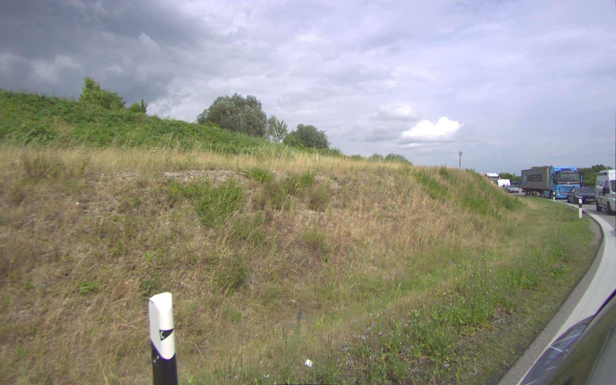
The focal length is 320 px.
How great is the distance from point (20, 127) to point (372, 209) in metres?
12.3

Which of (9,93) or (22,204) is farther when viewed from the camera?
(9,93)

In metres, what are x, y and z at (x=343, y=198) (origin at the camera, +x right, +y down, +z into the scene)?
(1.15, 0.28, 9.32)

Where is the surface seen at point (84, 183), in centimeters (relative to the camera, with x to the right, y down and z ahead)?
(-398, -9, 578)

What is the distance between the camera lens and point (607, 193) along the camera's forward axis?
20026mm

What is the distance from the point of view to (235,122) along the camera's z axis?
64.8m

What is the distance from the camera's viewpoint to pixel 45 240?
178 inches

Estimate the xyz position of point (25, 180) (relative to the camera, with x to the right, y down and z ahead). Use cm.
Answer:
(-463, -14, 530)

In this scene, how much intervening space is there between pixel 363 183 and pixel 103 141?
31.4 ft

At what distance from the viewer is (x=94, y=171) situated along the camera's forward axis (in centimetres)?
635

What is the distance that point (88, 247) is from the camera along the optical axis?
4721mm

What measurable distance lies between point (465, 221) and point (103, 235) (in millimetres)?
11881

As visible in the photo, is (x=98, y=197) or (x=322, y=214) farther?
(x=322, y=214)

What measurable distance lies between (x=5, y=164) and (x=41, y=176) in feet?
2.30

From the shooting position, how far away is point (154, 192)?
6.16 metres

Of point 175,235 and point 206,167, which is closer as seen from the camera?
point 175,235

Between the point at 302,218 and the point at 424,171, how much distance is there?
1275cm

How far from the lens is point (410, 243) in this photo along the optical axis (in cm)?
856

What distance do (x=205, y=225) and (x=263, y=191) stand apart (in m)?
2.06

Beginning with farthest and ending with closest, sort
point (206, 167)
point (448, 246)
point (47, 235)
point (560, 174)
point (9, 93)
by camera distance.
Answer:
point (560, 174)
point (9, 93)
point (448, 246)
point (206, 167)
point (47, 235)

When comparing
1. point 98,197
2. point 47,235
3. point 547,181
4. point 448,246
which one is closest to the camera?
point 47,235

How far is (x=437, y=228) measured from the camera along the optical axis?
10.3 metres

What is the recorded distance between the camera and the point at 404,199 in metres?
11.8
